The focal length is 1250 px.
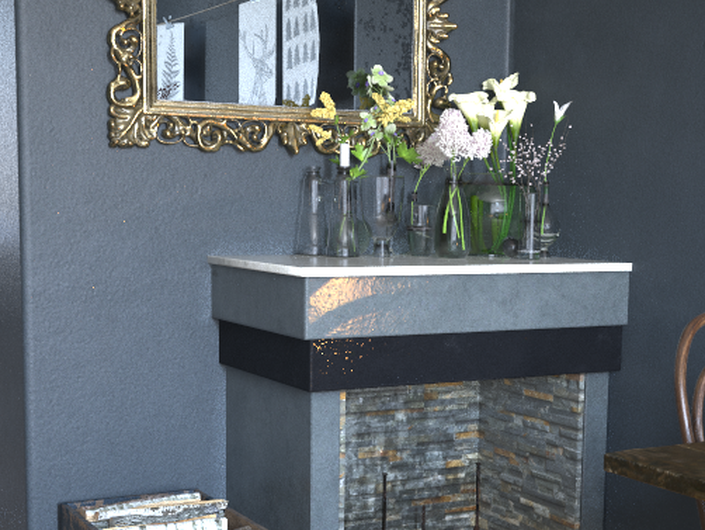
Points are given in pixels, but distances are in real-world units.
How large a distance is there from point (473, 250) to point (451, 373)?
561mm

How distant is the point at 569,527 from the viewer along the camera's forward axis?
3.47m

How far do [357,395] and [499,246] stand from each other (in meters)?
0.60

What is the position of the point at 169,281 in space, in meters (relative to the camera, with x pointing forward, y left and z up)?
(3.43, 0.50, -0.05)

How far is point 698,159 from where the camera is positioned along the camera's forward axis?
317 centimetres

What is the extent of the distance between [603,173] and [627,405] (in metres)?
0.65

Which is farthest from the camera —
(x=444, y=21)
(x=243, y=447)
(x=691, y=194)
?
(x=444, y=21)

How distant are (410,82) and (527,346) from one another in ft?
3.02

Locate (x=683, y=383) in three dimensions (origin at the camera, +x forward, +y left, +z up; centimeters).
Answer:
(239, -64, -23)

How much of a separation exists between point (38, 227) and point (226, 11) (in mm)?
773

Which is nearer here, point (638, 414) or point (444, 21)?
point (638, 414)

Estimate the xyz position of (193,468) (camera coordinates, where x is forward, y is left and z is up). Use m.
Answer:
(3.49, 0.45, -0.57)

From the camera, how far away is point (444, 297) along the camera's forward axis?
3.13 meters

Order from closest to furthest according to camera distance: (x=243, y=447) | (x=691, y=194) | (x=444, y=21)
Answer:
(x=691, y=194) → (x=243, y=447) → (x=444, y=21)

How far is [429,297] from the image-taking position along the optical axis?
311cm

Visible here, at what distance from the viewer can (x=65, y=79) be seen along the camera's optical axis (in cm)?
327

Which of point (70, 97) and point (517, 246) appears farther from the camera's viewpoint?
point (517, 246)

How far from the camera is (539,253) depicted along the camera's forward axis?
350 cm

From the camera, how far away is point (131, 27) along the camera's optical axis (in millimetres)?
3312

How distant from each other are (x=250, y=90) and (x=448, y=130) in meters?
0.57

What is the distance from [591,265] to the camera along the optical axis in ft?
10.9

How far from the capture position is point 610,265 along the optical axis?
11.0 feet
